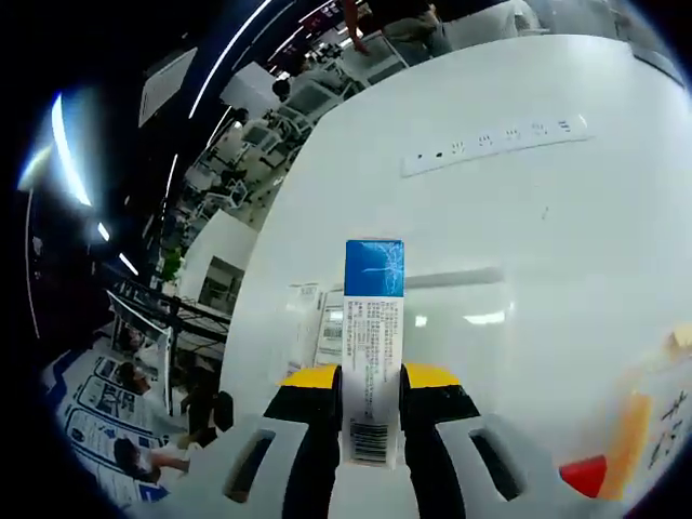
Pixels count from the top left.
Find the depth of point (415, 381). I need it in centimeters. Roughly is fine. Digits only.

8

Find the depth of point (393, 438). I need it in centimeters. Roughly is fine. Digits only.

9

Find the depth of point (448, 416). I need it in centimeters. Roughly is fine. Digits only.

6

